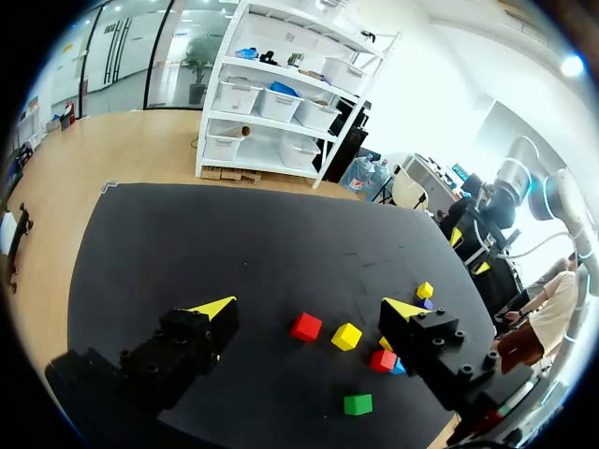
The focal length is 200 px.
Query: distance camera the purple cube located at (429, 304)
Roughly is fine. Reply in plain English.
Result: Roughly 37 cm.
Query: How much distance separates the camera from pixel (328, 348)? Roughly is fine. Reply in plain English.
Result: 26 cm from the camera.
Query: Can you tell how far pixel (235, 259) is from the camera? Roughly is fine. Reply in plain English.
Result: About 30 cm.
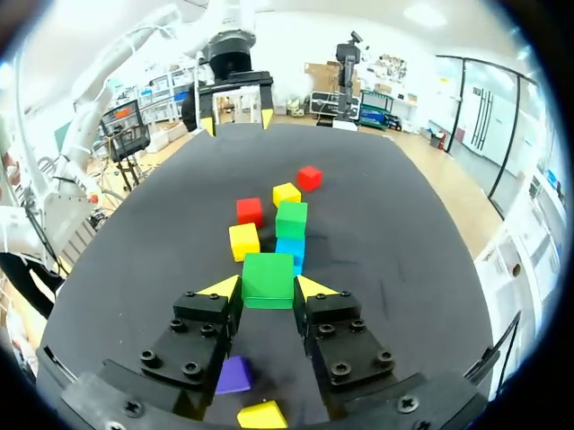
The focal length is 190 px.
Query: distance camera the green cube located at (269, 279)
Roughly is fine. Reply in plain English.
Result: Roughly 10 cm.
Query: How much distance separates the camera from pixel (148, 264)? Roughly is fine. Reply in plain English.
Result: 19 cm from the camera.
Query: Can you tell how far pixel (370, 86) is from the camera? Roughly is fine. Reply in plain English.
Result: About 329 cm.
